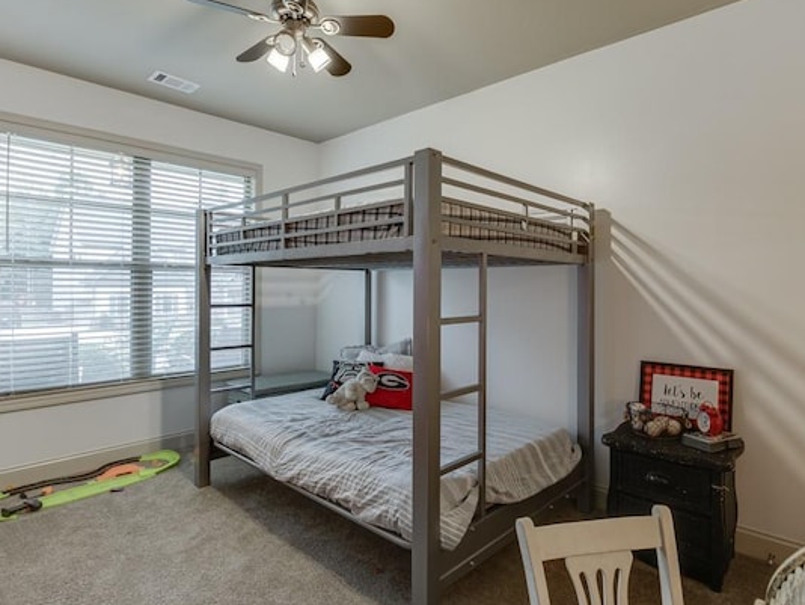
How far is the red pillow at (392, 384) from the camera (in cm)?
305.9
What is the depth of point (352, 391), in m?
2.99
